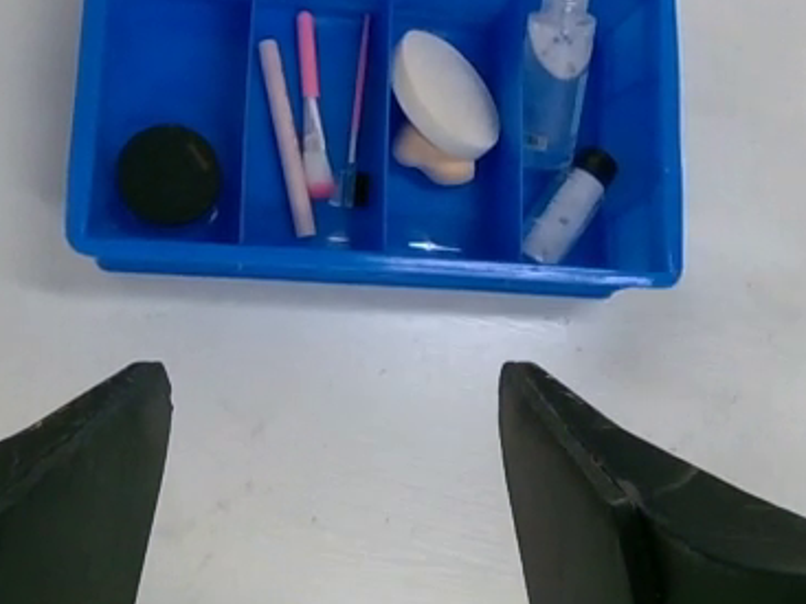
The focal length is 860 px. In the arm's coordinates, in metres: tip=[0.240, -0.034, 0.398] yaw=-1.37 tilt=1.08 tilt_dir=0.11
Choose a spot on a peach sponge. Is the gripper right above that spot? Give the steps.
Peach sponge: pixel (422, 154)
Where the gripper would land: (248, 427)
Offset right in the picture ≈ 0.104 m
Offset up in the picture ≈ 0.166 m
Picture right, in the arm's axes = (cos(yaw), sin(yaw)) = (cos(-1.37), sin(-1.37)) = (0.199, -0.980)
Picture up, in the arm's axes = (-sin(yaw), cos(yaw)) = (0.980, 0.199)
Move = offset right · picture right + offset up · picture up = 0.104 · (0.199, -0.980) + 0.166 · (0.980, 0.199) = (0.183, -0.069) m
Target = tip + move = (0.240, -0.034) + (0.183, -0.069) = (0.423, -0.103) m
Distance to move = √(0.183² + (-0.069)²) = 0.196 m
Lined up (within 0.02 m)? 0.196 ≥ 0.02, so no
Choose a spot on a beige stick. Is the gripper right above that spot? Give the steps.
Beige stick: pixel (286, 137)
Where the gripper would land: (248, 427)
Offset right in the picture ≈ 0.022 m
Offset up in the picture ≈ 0.181 m
Picture right, in the arm's axes = (cos(yaw), sin(yaw)) = (cos(-1.37), sin(-1.37)) = (0.199, -0.980)
Picture up, in the arm's axes = (-sin(yaw), cos(yaw)) = (0.980, 0.199)
Move = offset right · picture right + offset up · picture up = 0.022 · (0.199, -0.980) + 0.181 · (0.980, 0.199) = (0.182, 0.014) m
Target = tip + move = (0.240, -0.034) + (0.182, 0.014) = (0.422, -0.020) m
Distance to move = √(0.182² + 0.014²) = 0.183 m
Lined up (within 0.02 m)? 0.183 ≥ 0.02, so no
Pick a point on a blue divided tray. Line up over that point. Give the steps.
Blue divided tray: pixel (168, 49)
Where the gripper would land: (248, 427)
Offset right in the picture ≈ -0.054 m
Offset up in the picture ≈ 0.239 m
Picture right, in the arm's axes = (cos(yaw), sin(yaw)) = (cos(-1.37), sin(-1.37)) = (0.199, -0.980)
Picture up, in the arm's axes = (-sin(yaw), cos(yaw)) = (0.980, 0.199)
Move = offset right · picture right + offset up · picture up = -0.054 · (0.199, -0.980) + 0.239 · (0.980, 0.199) = (0.223, 0.100) m
Target = tip + move = (0.240, -0.034) + (0.223, 0.100) = (0.463, 0.066) m
Distance to move = √(0.223² + 0.100²) = 0.244 m
Lined up before the move (within 0.02 m)? 0.244 ≥ 0.02, so no
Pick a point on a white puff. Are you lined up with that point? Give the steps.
White puff: pixel (444, 93)
Where the gripper would land: (248, 427)
Offset right in the picture ≈ 0.115 m
Offset up in the picture ≈ 0.200 m
Picture right, in the arm's axes = (cos(yaw), sin(yaw)) = (cos(-1.37), sin(-1.37)) = (0.199, -0.980)
Picture up, in the arm's axes = (-sin(yaw), cos(yaw)) = (0.980, 0.199)
Move = offset right · picture right + offset up · picture up = 0.115 · (0.199, -0.980) + 0.200 · (0.980, 0.199) = (0.219, -0.073) m
Target = tip + move = (0.240, -0.034) + (0.219, -0.073) = (0.459, -0.107) m
Distance to move = √(0.219² + (-0.073)²) = 0.231 m
Lined up (within 0.02 m)? 0.231 ≥ 0.02, so no
